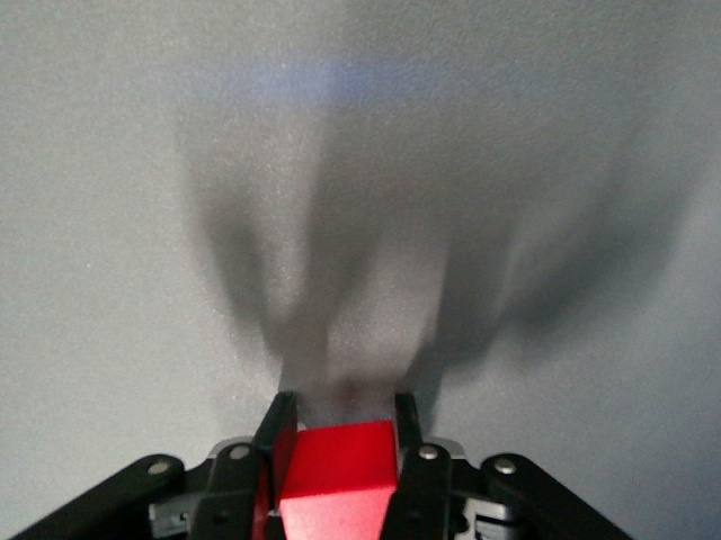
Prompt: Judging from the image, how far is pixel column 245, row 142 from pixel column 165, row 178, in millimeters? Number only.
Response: 25

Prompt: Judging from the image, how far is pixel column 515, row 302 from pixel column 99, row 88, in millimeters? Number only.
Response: 127

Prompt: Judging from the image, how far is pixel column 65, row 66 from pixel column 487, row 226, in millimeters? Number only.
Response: 114

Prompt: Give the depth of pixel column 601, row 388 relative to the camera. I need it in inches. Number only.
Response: 5.8

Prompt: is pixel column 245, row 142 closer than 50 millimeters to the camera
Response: nope

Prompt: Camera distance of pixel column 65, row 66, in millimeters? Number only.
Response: 105

